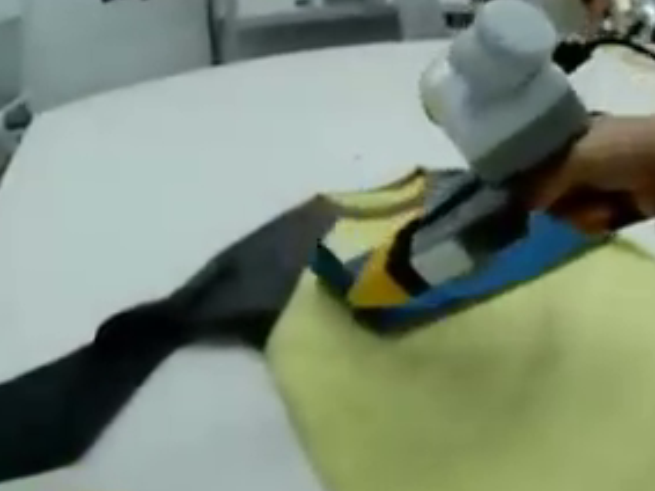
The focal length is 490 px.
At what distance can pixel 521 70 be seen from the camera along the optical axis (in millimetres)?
197

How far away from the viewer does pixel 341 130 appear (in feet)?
2.13

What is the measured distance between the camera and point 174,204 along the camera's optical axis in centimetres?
50.7

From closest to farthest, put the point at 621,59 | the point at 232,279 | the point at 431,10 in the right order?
the point at 232,279 < the point at 621,59 < the point at 431,10

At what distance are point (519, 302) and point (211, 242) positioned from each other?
273 millimetres

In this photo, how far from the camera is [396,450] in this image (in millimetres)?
256

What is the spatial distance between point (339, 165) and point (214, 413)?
1.127 ft

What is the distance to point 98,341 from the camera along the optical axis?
0.32 m

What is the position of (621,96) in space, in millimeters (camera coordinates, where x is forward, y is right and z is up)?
(832, 579, 314)

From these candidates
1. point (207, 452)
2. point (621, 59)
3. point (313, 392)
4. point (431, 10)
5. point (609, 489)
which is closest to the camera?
point (609, 489)

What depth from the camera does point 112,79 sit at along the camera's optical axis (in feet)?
7.63

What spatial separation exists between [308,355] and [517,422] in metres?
0.14

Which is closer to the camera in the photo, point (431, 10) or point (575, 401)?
point (575, 401)

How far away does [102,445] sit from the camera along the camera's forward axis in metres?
0.27

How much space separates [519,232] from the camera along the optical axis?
0.24 metres

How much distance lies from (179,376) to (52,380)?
0.328 feet

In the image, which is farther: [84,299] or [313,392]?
[84,299]

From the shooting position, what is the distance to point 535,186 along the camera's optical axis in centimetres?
22.8

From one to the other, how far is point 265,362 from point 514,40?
0.802 ft

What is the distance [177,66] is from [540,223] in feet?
8.02

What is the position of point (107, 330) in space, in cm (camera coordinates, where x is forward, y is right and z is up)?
(31.4, -15.4, -5.5)

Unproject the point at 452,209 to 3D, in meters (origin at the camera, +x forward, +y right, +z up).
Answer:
(0.273, 0.071, 0.021)

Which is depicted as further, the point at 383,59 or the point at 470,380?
the point at 383,59
